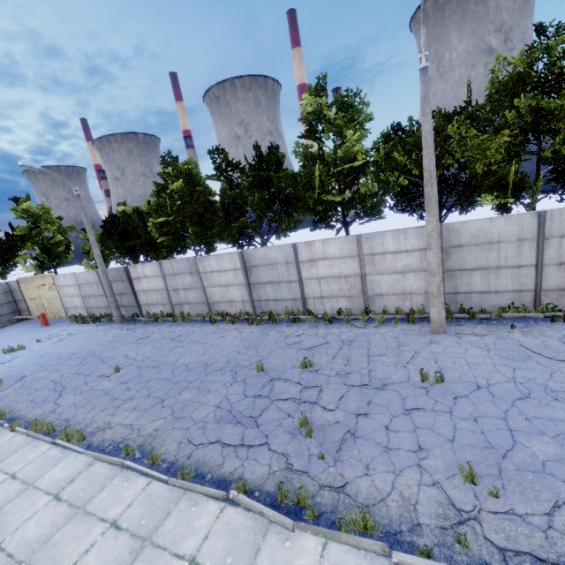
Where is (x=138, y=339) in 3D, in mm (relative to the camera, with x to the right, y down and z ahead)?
(-7792, 3074, 15250)

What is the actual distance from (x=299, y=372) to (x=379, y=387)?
8.43 feet

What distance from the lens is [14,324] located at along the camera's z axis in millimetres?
25234

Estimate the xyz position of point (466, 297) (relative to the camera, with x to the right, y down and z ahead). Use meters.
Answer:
(7.30, 0.61, 11.20)

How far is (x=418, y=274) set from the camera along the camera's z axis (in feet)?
38.4

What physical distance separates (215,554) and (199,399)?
4.64 metres

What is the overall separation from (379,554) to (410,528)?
659mm

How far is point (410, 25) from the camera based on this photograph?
68500 mm

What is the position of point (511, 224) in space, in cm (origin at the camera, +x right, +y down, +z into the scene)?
(802, -202, 989)

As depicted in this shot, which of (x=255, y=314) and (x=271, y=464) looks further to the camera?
(x=255, y=314)

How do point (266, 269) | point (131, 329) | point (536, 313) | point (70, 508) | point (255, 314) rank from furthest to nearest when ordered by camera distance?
point (131, 329) > point (255, 314) > point (266, 269) > point (536, 313) > point (70, 508)

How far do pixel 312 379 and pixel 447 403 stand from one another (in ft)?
11.9

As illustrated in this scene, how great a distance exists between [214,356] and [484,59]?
79.5 m

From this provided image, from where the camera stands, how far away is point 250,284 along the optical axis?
15211 mm

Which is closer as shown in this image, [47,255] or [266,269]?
[266,269]

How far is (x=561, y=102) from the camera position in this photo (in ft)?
33.7

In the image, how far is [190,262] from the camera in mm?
16469

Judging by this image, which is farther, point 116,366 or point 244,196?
point 244,196

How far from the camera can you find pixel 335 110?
14.3m

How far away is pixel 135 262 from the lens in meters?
21.1

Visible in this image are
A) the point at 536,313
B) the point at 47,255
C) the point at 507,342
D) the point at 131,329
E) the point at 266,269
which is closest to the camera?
the point at 507,342

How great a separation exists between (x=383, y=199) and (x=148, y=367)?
1440cm

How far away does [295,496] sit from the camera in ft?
16.5
